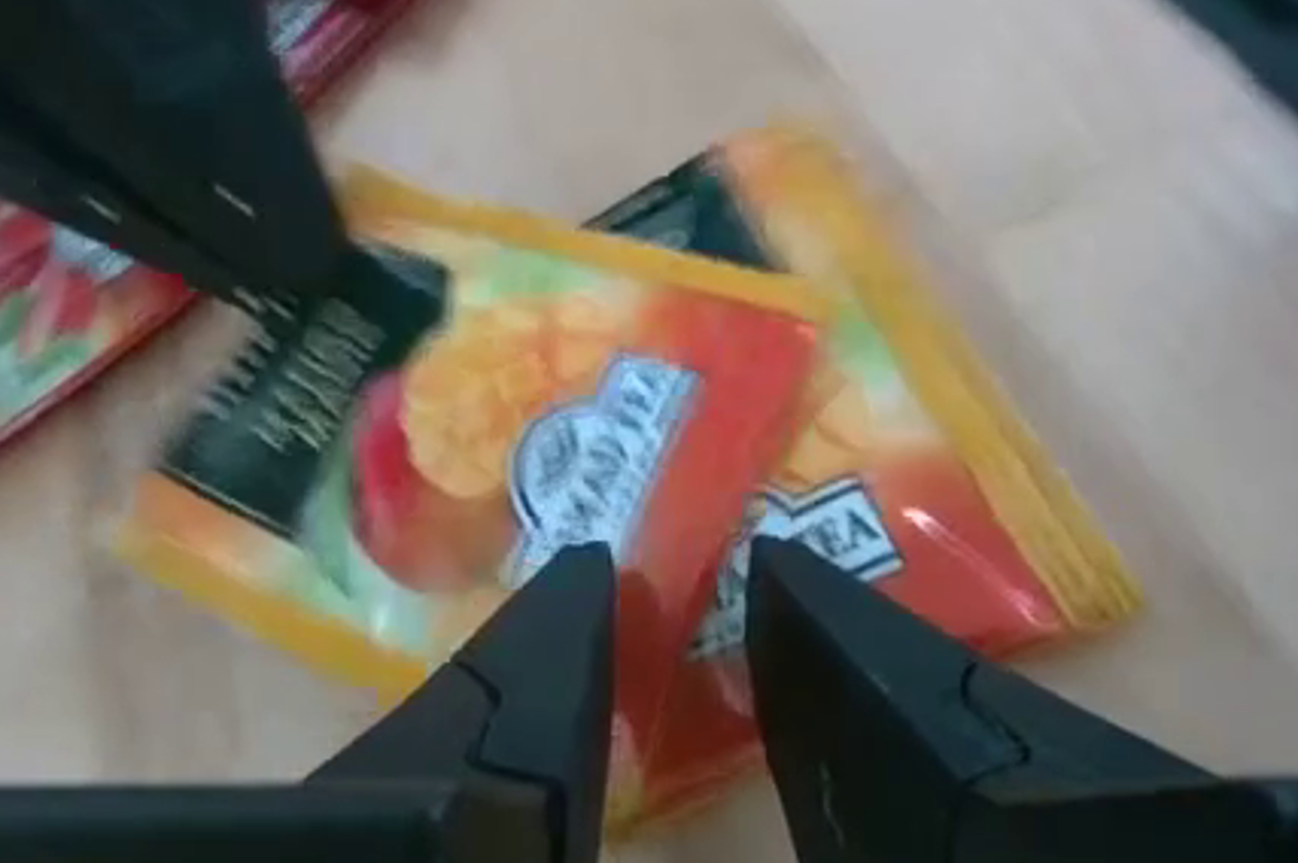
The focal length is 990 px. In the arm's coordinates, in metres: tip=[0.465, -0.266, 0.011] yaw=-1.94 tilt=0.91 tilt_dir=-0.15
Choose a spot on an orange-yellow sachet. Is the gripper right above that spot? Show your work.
Orange-yellow sachet: pixel (603, 445)
Spot straight below the gripper: (672, 568)
Offset right in the image: about -0.007 m
Offset up in the image: about 0.016 m
Image right, in the arm's axes = (cos(yaw), sin(yaw)) = (cos(-1.94), sin(-1.94)) = (-0.361, -0.933)
Image up, in the arm's axes = (-sin(yaw), cos(yaw)) = (0.933, -0.361)
Move = offset right * image right + offset up * image up = -0.007 * (-0.361, -0.933) + 0.016 * (0.933, -0.361) = (0.017, 0.001) m
Target = tip + move = (0.465, -0.266) + (0.017, 0.001) = (0.482, -0.265) m
Distance to move = sqrt(0.017^2 + 0.001^2) = 0.017 m
Lined up (within 0.02 m)? 0.017 < 0.02, so yes
